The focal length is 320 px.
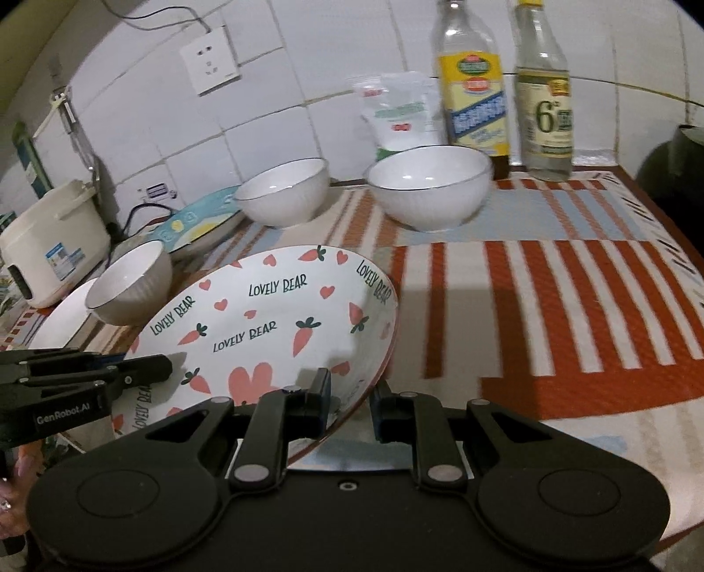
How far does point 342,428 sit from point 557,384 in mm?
126

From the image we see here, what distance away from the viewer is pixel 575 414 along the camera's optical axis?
0.453 ft

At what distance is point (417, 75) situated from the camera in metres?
0.336

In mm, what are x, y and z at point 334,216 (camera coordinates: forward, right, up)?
(375, -15, 104)

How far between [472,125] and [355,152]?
0.182m

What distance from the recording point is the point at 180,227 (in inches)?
19.31

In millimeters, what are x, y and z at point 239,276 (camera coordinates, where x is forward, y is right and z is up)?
(242, -83, 22)

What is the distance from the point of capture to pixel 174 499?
0.045 metres

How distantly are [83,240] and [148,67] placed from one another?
1.218 feet

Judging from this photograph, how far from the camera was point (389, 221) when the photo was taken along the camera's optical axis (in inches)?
13.26

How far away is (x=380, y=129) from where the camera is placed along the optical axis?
0.378 metres

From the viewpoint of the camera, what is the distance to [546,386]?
0.156 meters

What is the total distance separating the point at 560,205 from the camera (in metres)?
0.284

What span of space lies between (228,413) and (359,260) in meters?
0.140

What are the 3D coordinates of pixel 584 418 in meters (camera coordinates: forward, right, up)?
(0.134, 0.127, -0.060)

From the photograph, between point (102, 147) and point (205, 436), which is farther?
point (102, 147)

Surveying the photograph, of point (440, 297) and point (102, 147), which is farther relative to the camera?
point (102, 147)

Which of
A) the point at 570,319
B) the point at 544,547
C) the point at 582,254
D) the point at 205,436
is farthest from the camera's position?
the point at 582,254

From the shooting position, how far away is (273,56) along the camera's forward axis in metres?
0.352

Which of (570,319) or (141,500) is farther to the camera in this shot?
(570,319)

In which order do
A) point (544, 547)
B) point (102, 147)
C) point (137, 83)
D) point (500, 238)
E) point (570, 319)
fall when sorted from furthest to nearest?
point (102, 147) → point (137, 83) → point (500, 238) → point (570, 319) → point (544, 547)

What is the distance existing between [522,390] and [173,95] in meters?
0.608

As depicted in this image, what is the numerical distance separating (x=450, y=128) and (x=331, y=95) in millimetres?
172
